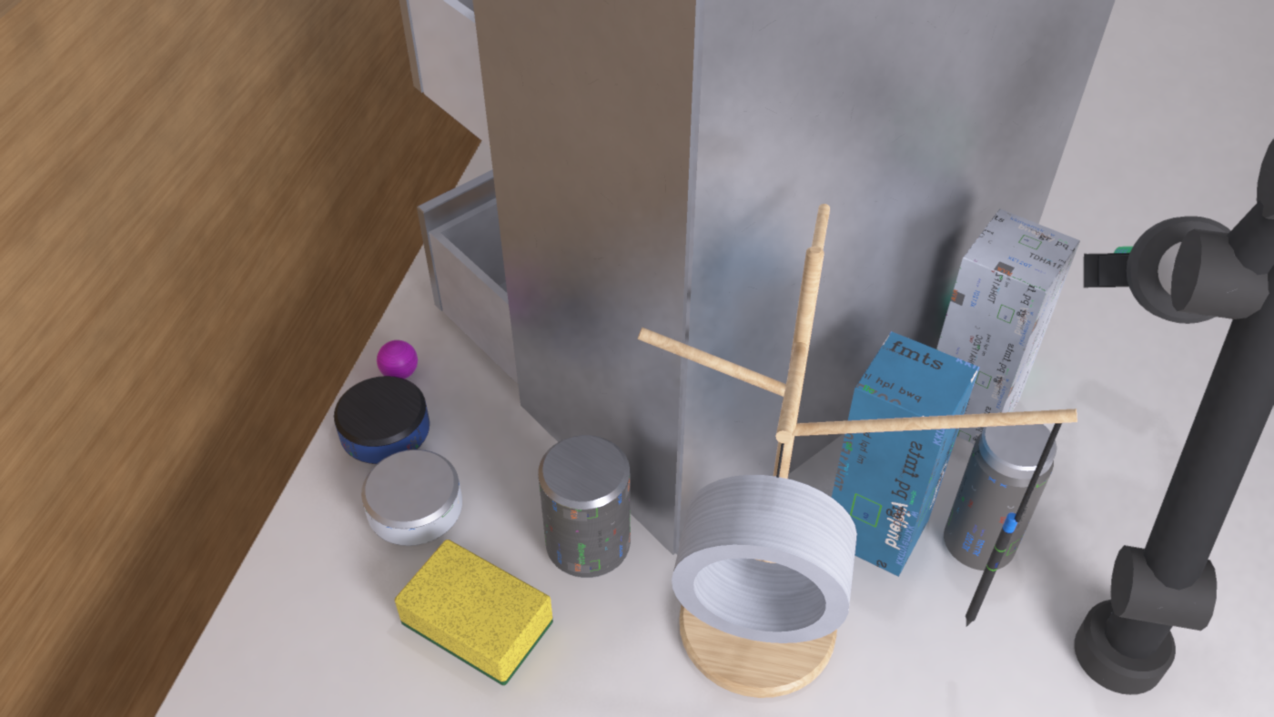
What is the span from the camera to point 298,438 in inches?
55.58

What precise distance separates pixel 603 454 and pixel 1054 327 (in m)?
0.532

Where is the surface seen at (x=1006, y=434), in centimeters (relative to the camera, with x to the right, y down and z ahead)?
(28.9, 5.9, 89.1)

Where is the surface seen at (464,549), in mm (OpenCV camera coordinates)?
(-143, 159, 947)

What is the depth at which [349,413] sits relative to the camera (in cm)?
105.1

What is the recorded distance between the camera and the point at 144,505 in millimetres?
1108

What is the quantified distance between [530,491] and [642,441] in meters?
0.161

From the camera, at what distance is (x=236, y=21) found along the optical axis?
1110 millimetres

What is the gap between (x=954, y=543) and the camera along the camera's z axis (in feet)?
3.187

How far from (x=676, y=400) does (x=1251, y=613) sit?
0.528 metres

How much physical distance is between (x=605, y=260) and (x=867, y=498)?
0.299m

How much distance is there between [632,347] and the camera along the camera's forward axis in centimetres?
85.1

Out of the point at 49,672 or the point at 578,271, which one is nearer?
the point at 578,271

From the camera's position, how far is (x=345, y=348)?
1497 mm

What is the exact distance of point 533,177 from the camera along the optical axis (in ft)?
2.764

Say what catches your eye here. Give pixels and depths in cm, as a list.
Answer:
- ball (397, 358): 109.6 cm
- box (1005, 308): 94.7 cm

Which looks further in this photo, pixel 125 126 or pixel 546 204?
pixel 125 126

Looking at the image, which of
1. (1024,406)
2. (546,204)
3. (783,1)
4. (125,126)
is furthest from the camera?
(1024,406)
